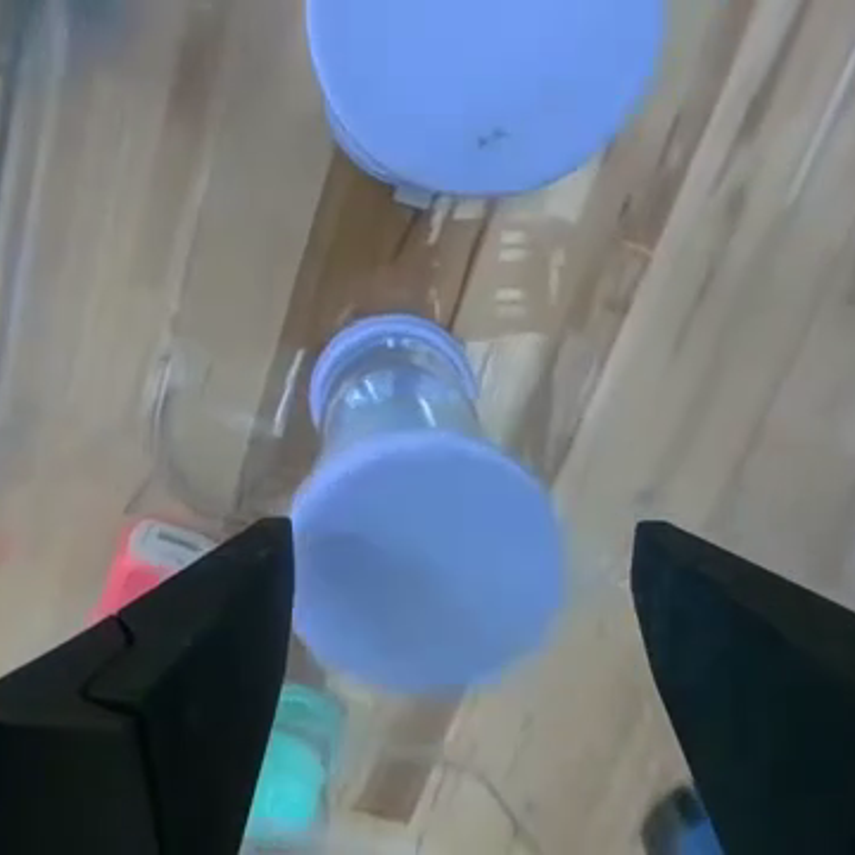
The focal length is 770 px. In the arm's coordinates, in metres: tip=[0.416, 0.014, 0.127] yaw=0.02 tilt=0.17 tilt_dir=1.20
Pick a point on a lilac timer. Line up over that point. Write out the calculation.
Lilac timer: at (423, 559)
Where the gripper would land: (456, 552)
Gap right in the picture ≈ -0.005 m
Gap up in the picture ≈ -0.001 m
Picture right, in the arm's axes = (cos(yaw), sin(yaw)) = (cos(0.02), sin(0.02)) = (1.000, 0.020)
Picture up, in the arm's axes = (-sin(yaw), cos(yaw)) = (-0.020, 1.000)
Move = gap right × picture right + gap up × picture up = -0.005 × (1.000, 0.020) + (-0.001) × (-0.020, 1.000) = (-0.005, -0.001) m
Goal = tip + move = (0.416, 0.014) + (-0.005, -0.001) = (0.411, 0.013) m
Length of the move = √((-0.005)² + (-0.001)²) = 0.005 m
Already lined up (within 0.02 m)? 0.005 < 0.02, so yes
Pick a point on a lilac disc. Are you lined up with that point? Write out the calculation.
Lilac disc: at (483, 84)
Where the gripper would land: (456, 552)
Gap right in the picture ≈ 0.001 m
Gap up in the picture ≈ 0.065 m
Picture right, in the arm's axes = (cos(yaw), sin(yaw)) = (cos(0.02), sin(0.02)) = (1.000, 0.020)
Picture up, in the arm's axes = (-sin(yaw), cos(yaw)) = (-0.020, 1.000)
Move = gap right × picture right + gap up × picture up = 0.001 × (1.000, 0.020) + 0.065 × (-0.020, 1.000) = (0.000, 0.065) m
Goal = tip + move = (0.416, 0.014) + (0.000, 0.065) = (0.416, 0.079) m
Length of the move = √(0.000² + 0.065²) = 0.065 m
Lined up (within 0.02 m)? 0.065 ≥ 0.02, so no
